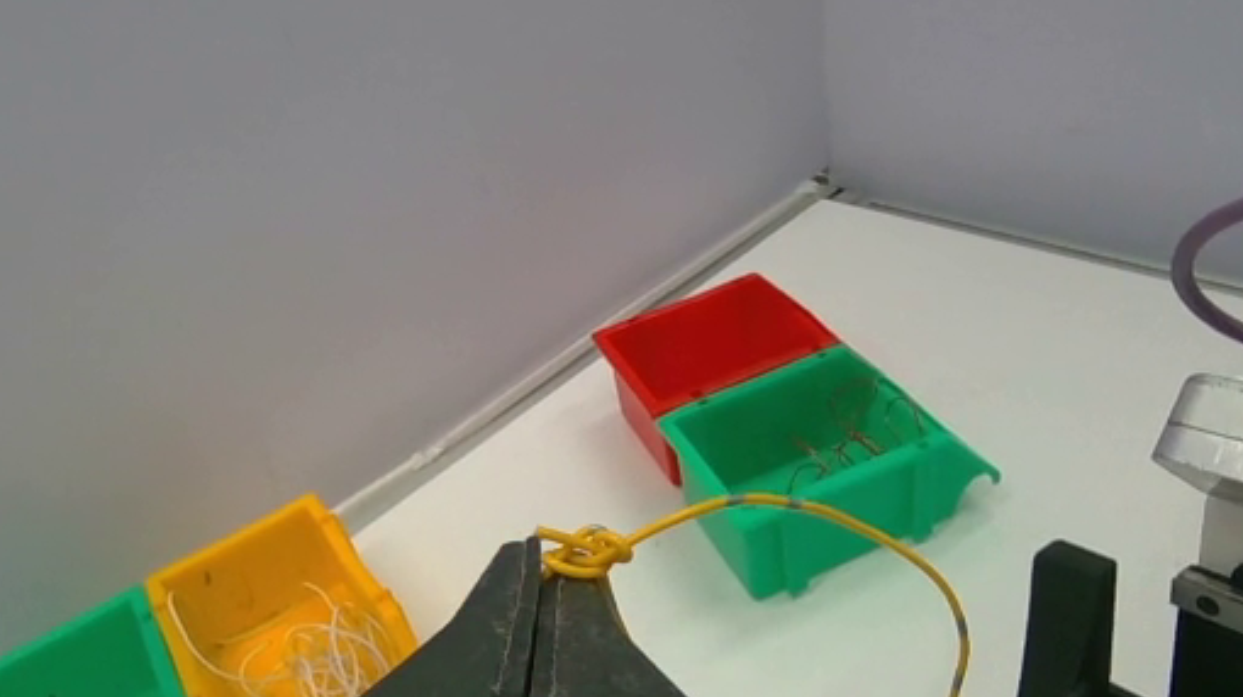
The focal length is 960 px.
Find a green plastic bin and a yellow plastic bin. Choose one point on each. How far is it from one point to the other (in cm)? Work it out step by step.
Green plastic bin: pixel (825, 427), depth: about 66.5 cm
Yellow plastic bin: pixel (249, 603), depth: about 63.6 cm
Offset in the image plane: about 40.9 cm
Depth offset = 66.5 - 63.6 = 2.9 cm
Straight-line distance = sqrt(offset in the image plane^2 + depth offset^2) = sqrt(40.9^2 + 2.9^2) = 41.0 cm
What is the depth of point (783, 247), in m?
0.907
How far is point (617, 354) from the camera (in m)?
0.686
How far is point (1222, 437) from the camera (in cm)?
21.9
